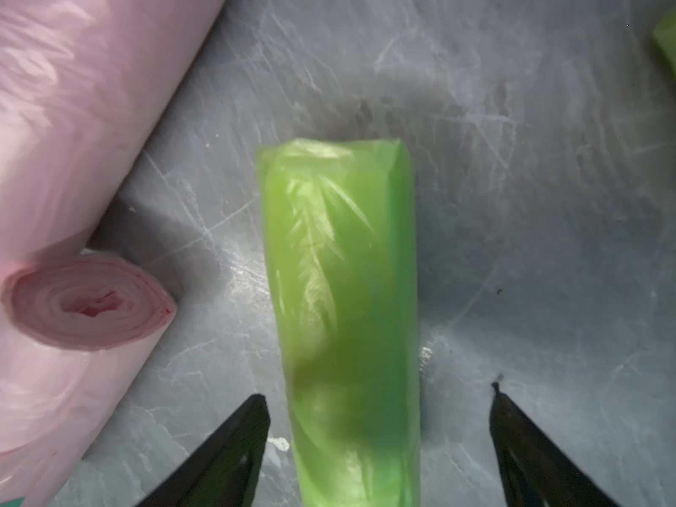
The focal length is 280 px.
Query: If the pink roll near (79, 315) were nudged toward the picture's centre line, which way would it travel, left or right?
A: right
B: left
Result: A
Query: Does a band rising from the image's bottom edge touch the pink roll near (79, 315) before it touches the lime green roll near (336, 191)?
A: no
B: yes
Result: B
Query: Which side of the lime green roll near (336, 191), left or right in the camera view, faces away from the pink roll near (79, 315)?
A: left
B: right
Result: B
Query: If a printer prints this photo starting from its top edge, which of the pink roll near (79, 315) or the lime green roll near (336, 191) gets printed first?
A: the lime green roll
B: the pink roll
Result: A
